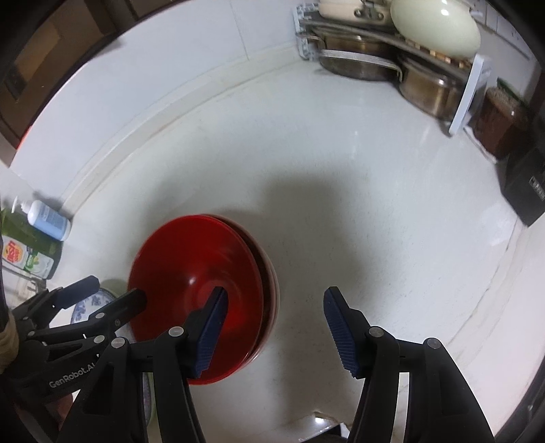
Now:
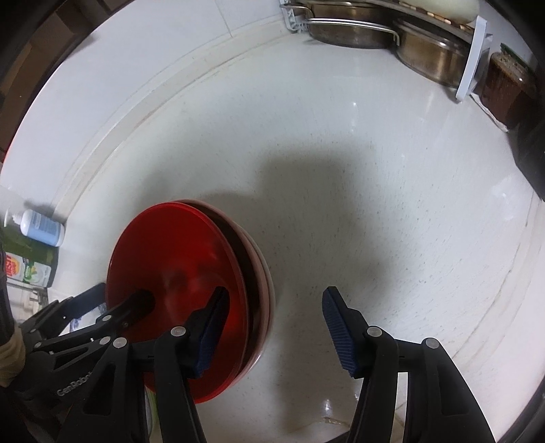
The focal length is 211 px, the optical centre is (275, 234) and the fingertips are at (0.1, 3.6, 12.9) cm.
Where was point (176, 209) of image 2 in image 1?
[203, 220]
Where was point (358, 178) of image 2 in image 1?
[353, 204]
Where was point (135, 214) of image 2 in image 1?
[155, 221]
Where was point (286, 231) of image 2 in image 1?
[288, 248]
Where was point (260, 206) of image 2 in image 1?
[266, 224]
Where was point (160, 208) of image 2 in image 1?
[188, 219]
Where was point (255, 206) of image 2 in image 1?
[263, 223]
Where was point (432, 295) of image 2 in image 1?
[412, 308]
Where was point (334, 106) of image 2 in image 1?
[338, 136]
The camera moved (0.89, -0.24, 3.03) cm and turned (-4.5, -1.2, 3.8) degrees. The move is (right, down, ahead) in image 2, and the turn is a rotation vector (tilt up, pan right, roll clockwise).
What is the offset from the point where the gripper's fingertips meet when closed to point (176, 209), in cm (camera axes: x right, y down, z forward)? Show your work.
Same point in image 1: (203, 220)
Lens distortion: too large to triangulate
Depth: about 11.2 cm
Right of the camera: about -5.7 cm
Down from the camera: about -1.5 cm
From the fingertips = (right, down, depth) - fingertips = (-5.7, -1.5, 11.2) - (0.1, 3.6, 12.9) = (-5.8, -5.1, -1.7) cm
Between the fingers? no
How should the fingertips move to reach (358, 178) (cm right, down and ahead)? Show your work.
Same point in image 1: (353, 204)
Lens distortion: small
Corrected for the turn = (353, 204) rotated by (4.5, 1.2, -3.8) degrees = (357, 181)
Disparity in y = 181 - 178 = 3 px, too small to triangulate
Depth: about 17.7 cm
Right of the camera: about 7.5 cm
Down from the camera: about -5.1 cm
From the fingertips = (right, down, depth) - fingertips = (7.5, -5.1, 17.7) - (0.1, 3.6, 12.9) = (7.4, -8.7, 4.8) cm
Between the fingers? no
